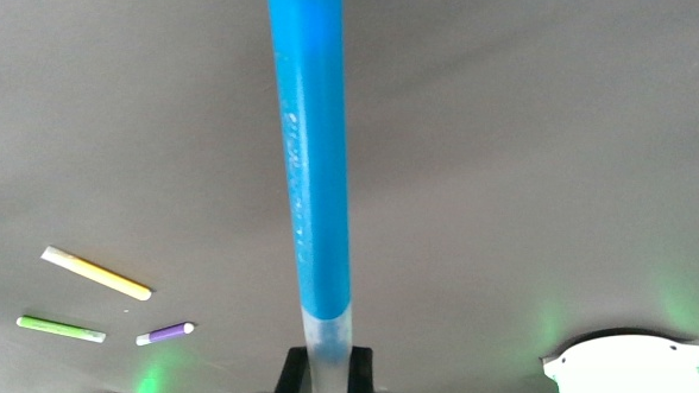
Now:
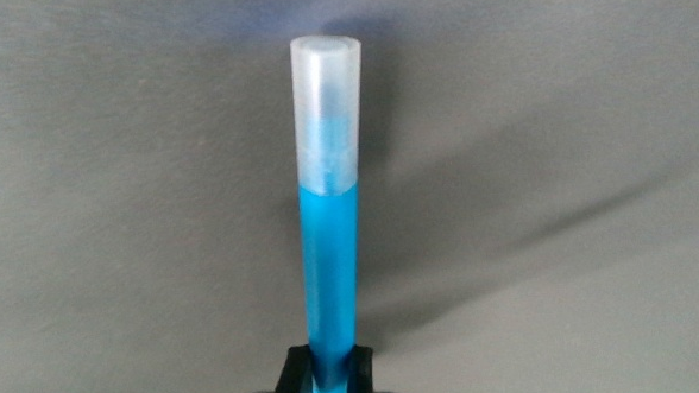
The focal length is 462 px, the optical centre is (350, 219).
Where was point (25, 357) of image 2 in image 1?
[251, 106]
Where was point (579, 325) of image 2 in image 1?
[554, 117]
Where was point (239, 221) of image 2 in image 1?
[371, 32]
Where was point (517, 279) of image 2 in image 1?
[516, 81]
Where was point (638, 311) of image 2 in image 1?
[591, 111]
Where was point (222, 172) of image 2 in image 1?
[368, 4]
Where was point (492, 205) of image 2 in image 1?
[503, 32]
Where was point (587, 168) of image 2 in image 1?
[557, 13]
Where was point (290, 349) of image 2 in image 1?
on the gripper
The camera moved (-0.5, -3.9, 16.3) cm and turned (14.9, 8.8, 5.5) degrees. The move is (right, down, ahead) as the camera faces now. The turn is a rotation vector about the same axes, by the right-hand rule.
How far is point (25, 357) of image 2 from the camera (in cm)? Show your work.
Same point in image 1: (251, 106)
Lens distortion: small
Corrected for the turn = (251, 106) rotated by (-14.9, -8.8, -5.5) degrees = (172, 240)
Disparity in x = 172 - 25 = 147 px
Pixels from centre = 172 - 350 = -178 px
Depth = (focal length · move right - pixels from centre · move ahead) / disparity = (462 · (-0.5) - (-178) · 16.3) / 147 = (-231 - (-2901.4)) / 147 = 2670.4 / 147 = 18.2 cm
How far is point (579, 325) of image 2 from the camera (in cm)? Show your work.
Same point in image 1: (554, 117)
Lens distortion: small
Corrected for the turn = (554, 117) rotated by (-14.9, -8.8, -5.5) degrees = (466, 227)
Disparity in x = 466 - 579 = -113 px
Pixels from centre = 466 - 350 = 116 px
Depth = (focal length · move right - pixels from centre · move ahead) / disparity = (462 · (-0.5) - 116 · 16.3) / (-113) = (-231 - 1890.8) / (-113) = -2121.8 / (-113) = 18.8 cm
